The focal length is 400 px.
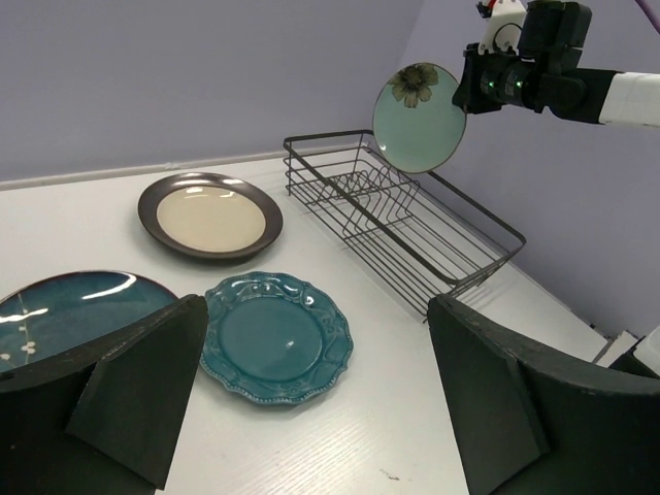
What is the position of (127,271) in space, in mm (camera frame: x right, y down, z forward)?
(-274, 24, 534)

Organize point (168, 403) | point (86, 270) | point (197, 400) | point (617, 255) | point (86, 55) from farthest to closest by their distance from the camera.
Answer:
1. point (617, 255)
2. point (86, 55)
3. point (86, 270)
4. point (197, 400)
5. point (168, 403)

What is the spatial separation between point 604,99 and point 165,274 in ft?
1.90

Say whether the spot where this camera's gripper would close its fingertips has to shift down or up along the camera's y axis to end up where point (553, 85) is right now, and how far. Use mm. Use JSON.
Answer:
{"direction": "up", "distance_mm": 219}

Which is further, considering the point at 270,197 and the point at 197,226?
the point at 270,197

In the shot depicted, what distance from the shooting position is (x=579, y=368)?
0.08 meters

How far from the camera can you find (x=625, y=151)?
68.4 centimetres

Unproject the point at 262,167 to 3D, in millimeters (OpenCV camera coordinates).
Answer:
(-146, -178, 836)

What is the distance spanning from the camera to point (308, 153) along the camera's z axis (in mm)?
955

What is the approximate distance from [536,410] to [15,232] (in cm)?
65.2

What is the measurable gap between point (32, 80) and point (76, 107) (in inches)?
2.51

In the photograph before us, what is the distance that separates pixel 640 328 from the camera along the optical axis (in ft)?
2.42

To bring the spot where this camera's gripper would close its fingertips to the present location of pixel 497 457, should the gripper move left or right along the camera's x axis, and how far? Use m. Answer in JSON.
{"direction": "right", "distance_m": 0.042}

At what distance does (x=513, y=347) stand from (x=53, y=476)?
0.09 metres

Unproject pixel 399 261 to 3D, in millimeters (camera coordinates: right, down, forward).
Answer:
(119, 14, 722)

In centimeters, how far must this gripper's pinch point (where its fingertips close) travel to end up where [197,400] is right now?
34.6

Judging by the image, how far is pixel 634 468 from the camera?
5.4cm

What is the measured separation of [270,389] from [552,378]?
0.42 m

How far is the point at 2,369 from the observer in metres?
0.39

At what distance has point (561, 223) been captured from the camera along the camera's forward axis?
0.79 m

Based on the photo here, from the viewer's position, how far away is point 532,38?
0.48 metres

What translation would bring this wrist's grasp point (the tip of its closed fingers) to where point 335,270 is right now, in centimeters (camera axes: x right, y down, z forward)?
(1.0, 1.2, 50.6)

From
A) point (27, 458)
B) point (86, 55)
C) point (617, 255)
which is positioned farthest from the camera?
point (617, 255)

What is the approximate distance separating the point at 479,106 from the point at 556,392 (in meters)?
0.62

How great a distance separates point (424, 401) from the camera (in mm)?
516

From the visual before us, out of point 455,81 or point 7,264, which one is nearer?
point 7,264

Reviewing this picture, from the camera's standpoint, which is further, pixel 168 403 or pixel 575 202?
pixel 575 202
